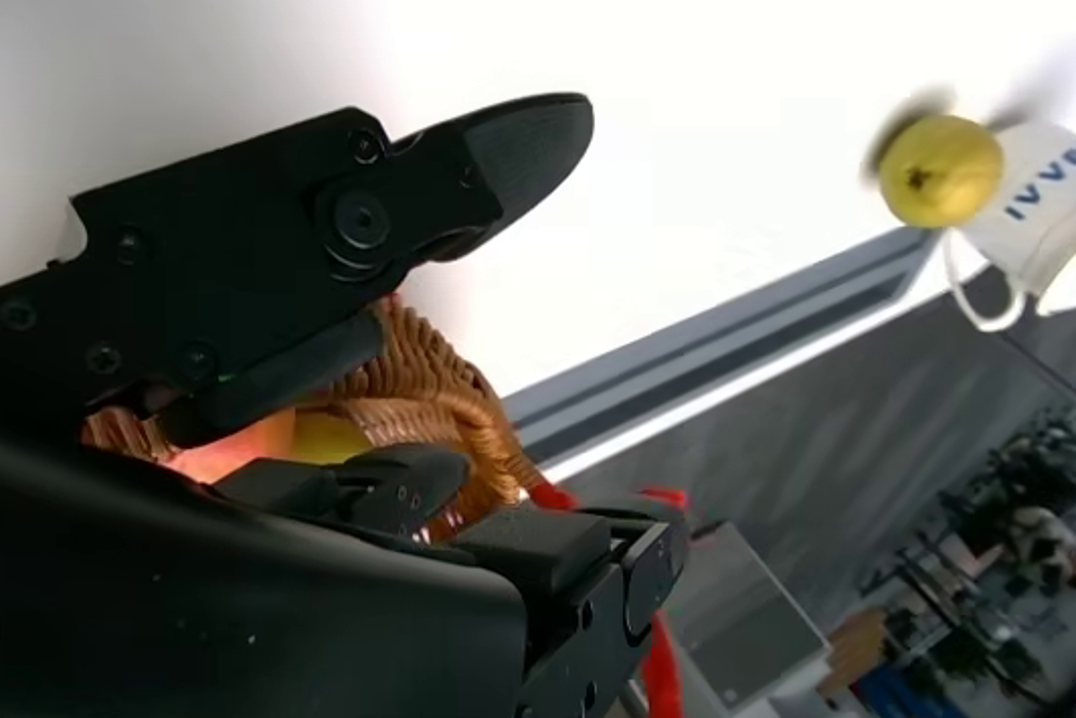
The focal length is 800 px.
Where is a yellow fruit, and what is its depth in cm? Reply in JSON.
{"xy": [939, 170], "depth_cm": 39.3}
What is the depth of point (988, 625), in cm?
442.9
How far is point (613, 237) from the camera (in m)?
0.357
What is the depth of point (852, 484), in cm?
342.0
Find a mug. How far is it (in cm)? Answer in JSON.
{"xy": [1070, 225], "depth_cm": 42.0}
